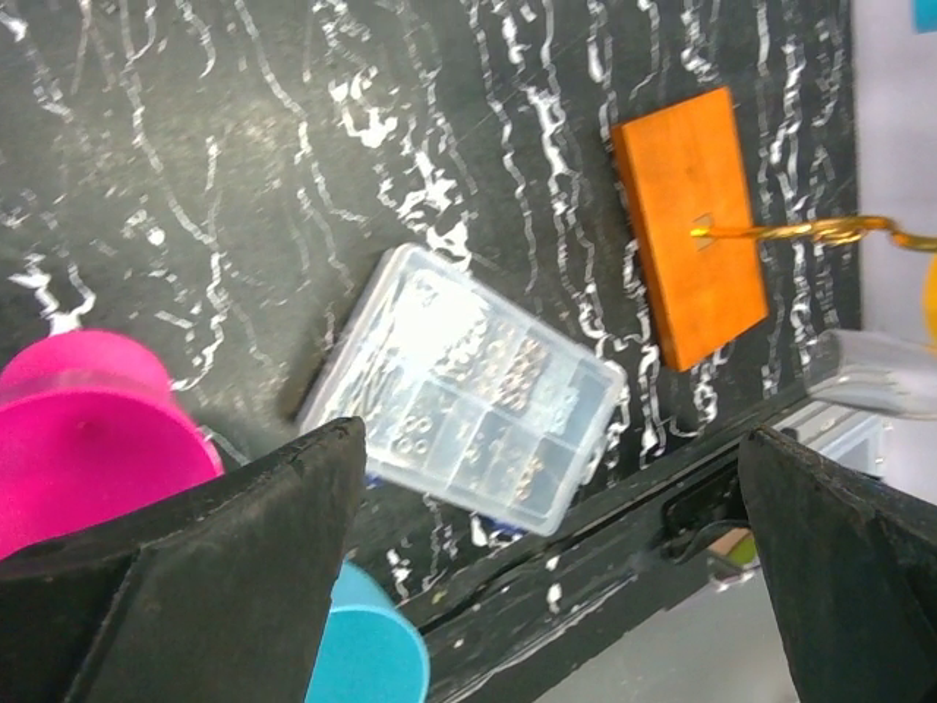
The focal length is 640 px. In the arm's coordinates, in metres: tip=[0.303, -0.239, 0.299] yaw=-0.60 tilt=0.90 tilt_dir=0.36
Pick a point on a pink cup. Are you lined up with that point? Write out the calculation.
Pink cup: pixel (81, 445)
Going straight down, the gripper lands at: (276, 317)
Offset right in the picture ≈ -0.098 m
Offset up in the picture ≈ -0.045 m
Picture right, in the arm's axes = (cos(yaw), sin(yaw)) = (cos(-0.60), sin(-0.60)) = (0.825, -0.565)
Picture up, in the arm's axes = (-sin(yaw), cos(yaw)) = (0.565, 0.825)
Move = offset right × picture right + offset up × picture up = -0.098 × (0.825, -0.565) + (-0.045) × (0.565, 0.825) = (-0.106, 0.018) m
New position = tip + move = (0.303, -0.239) + (-0.106, 0.018) = (0.197, -0.221) m
Length of the move = √((-0.106)² + 0.018²) = 0.108 m
Lined up (within 0.02 m)? 0.108 ≥ 0.02, so no
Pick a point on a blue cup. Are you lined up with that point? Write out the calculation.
Blue cup: pixel (371, 670)
Going straight down, the gripper lands at: (276, 317)
Offset right in the picture ≈ 0.001 m
Offset up in the picture ≈ -0.153 m
Picture right, in the arm's axes = (cos(yaw), sin(yaw)) = (cos(-0.60), sin(-0.60)) = (0.825, -0.565)
Picture up, in the arm's axes = (-sin(yaw), cos(yaw)) = (0.565, 0.825)
Move = offset right × picture right + offset up × picture up = 0.001 × (0.825, -0.565) + (-0.153) × (0.565, 0.825) = (-0.086, -0.127) m
New position = tip + move = (0.303, -0.239) + (-0.086, -0.127) = (0.217, -0.366) m
Length of the move = √((-0.086)² + (-0.127)²) = 0.153 m
Lined up (within 0.02 m)? 0.153 ≥ 0.02, so no
